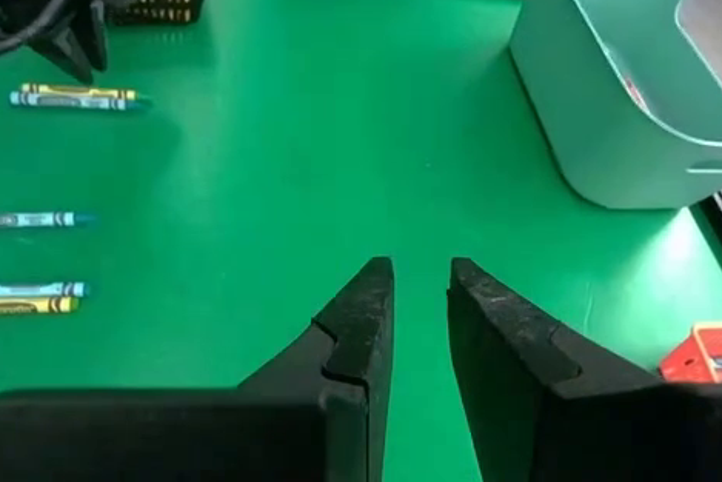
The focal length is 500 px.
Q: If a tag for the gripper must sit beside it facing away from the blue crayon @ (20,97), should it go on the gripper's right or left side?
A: right
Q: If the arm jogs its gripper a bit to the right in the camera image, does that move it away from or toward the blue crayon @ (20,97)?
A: away from
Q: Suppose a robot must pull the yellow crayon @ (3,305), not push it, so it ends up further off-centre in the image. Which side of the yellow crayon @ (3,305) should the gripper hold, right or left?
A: left
